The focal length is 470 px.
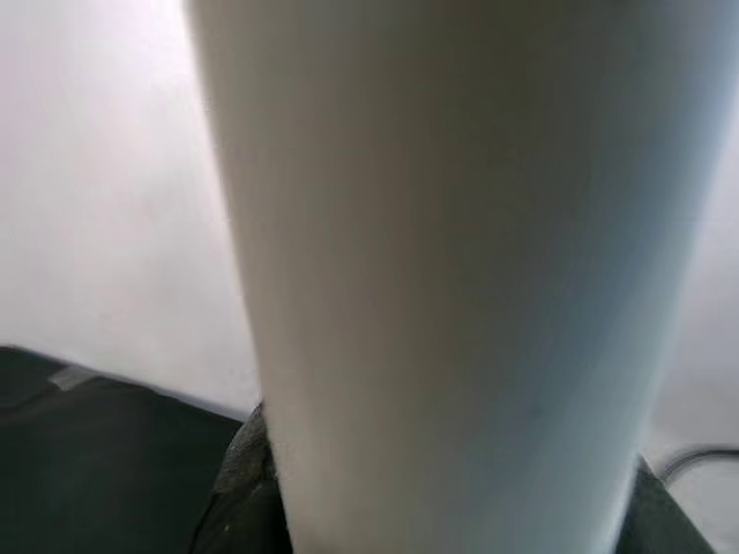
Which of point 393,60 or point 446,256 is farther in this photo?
point 393,60

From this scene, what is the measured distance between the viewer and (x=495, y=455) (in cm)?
6.2

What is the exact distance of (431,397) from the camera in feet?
0.204

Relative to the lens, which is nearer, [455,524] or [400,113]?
[455,524]

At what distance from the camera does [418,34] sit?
0.235 ft

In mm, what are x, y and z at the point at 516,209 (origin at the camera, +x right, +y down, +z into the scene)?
(20, -9, 66)

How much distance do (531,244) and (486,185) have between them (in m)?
0.010

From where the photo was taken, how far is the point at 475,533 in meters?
0.062

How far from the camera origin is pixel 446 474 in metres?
0.062

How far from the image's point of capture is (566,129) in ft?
0.245

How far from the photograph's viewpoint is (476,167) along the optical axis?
6.6cm

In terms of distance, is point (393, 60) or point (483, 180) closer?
point (483, 180)

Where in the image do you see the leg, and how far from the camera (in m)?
(462, 290), 0.063 m

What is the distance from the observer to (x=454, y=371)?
2.45 inches

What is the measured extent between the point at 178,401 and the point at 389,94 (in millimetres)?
530

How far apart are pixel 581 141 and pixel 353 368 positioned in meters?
0.053

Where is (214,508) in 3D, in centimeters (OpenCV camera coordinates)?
(-2.2, 3.1, 6.3)

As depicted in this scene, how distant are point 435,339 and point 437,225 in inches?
0.61
